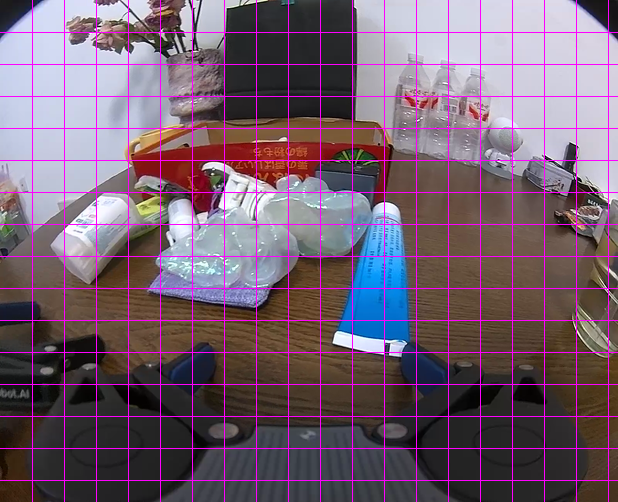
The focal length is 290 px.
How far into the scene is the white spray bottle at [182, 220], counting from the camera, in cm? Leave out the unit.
23.7
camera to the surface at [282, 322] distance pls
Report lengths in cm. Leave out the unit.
17.6
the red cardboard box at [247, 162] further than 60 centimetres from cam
No.
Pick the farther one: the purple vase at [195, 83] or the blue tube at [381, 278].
purple vase
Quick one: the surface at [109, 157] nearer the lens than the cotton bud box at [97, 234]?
No.
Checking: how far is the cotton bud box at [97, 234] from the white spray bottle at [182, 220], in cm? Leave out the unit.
8.0
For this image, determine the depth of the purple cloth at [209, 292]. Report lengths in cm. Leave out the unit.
18.4
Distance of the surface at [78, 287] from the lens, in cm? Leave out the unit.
20.0
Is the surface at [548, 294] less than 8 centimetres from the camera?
No.
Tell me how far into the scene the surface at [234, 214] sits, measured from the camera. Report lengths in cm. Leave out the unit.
19.2
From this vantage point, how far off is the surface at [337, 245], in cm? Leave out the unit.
20.1
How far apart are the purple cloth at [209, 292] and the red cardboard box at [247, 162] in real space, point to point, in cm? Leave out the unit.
17.4
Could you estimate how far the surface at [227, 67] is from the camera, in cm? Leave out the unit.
43.2
